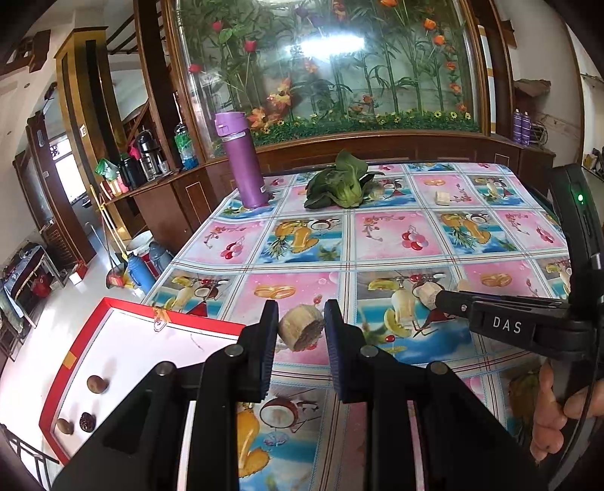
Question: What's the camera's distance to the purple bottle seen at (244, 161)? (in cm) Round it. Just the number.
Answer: 45

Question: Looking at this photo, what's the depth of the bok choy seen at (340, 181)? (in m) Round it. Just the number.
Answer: 0.38

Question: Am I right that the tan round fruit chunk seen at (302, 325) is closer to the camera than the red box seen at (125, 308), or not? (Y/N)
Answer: Y

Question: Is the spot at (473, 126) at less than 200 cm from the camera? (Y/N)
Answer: Y

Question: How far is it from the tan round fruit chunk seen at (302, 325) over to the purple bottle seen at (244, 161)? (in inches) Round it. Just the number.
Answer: 17

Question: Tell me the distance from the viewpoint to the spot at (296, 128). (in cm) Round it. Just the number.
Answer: 121

